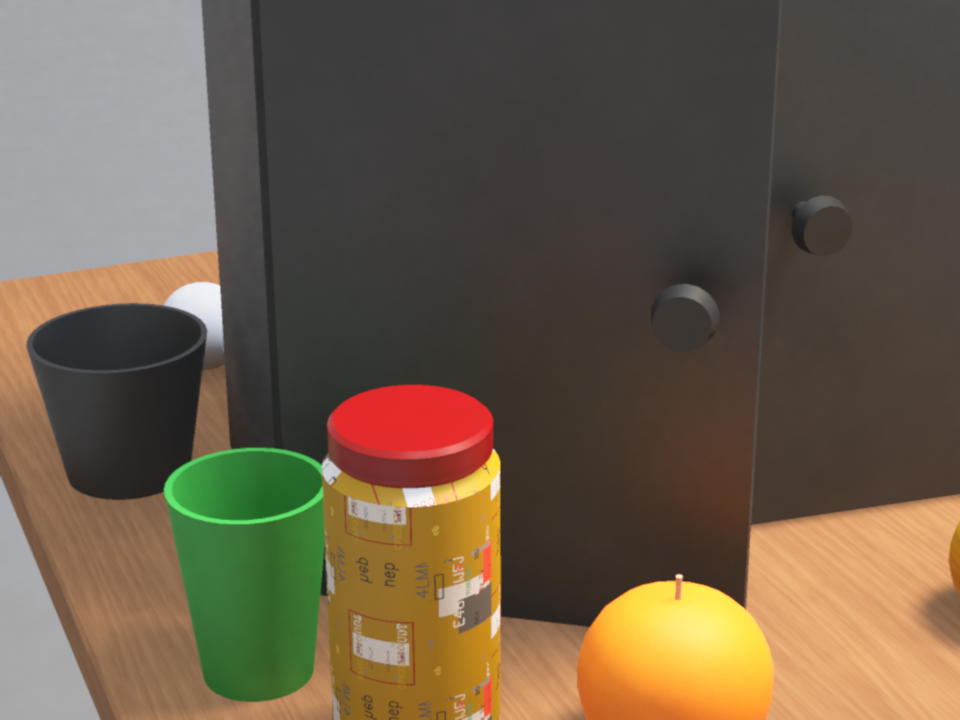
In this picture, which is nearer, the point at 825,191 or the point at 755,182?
the point at 755,182

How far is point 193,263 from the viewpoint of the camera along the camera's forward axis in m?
1.287

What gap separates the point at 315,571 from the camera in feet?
2.605

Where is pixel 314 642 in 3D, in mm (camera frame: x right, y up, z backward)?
(-71, -121, -815)

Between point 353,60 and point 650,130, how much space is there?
0.409 ft

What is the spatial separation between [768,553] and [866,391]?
0.306 ft

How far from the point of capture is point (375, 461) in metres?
0.685

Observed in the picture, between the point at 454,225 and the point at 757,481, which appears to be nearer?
the point at 454,225

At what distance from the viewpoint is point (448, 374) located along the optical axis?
820 mm

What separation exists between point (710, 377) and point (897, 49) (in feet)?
0.616

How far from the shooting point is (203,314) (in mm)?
1093

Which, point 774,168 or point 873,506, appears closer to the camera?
point 774,168

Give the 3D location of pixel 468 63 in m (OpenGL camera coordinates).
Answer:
(-0.005, 0.119, -0.762)

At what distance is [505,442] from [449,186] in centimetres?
11.8

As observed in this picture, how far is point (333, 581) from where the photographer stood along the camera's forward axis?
72.1cm

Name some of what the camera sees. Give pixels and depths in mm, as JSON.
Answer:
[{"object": "cup", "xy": [123, 409], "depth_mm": 943}]

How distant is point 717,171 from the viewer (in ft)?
2.482

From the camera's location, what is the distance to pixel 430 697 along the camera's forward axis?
2.365 ft
